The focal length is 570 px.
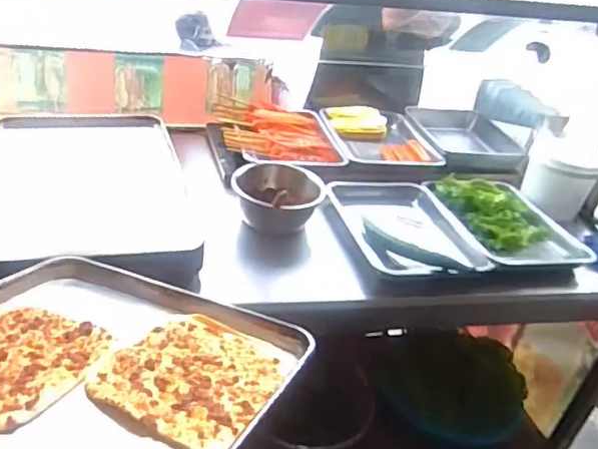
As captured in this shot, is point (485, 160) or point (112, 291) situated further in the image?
point (485, 160)

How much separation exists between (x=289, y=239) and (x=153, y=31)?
1.496 metres

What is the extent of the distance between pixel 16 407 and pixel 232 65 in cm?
123.9

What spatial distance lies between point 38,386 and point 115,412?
8.5 cm

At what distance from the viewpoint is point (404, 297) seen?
1.194 meters

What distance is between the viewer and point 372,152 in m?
1.569

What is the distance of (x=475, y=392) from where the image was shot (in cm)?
147.1

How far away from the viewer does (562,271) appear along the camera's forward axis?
1261mm

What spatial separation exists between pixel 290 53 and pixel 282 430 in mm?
1372

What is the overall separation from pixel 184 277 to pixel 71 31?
1496mm

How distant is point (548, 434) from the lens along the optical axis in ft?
5.441

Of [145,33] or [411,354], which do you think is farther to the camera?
[145,33]

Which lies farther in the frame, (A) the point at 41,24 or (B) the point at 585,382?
(A) the point at 41,24

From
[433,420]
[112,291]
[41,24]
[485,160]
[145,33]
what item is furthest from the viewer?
[145,33]

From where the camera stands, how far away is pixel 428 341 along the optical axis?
149.8 centimetres

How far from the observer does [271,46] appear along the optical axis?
7.055ft

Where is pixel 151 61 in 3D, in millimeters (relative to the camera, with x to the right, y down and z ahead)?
(-397, -438, 1509)

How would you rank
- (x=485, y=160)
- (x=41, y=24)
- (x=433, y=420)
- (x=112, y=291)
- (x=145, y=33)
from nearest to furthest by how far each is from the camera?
(x=112, y=291) → (x=433, y=420) → (x=485, y=160) → (x=41, y=24) → (x=145, y=33)

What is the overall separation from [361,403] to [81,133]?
0.966 metres

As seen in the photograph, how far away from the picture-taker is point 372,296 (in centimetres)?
116.3

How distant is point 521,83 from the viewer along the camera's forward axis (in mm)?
1791

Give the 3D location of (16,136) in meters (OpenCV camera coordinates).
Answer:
(-0.668, -0.208, 1.290)

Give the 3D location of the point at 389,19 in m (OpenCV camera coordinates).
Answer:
(0.256, -0.594, 1.708)
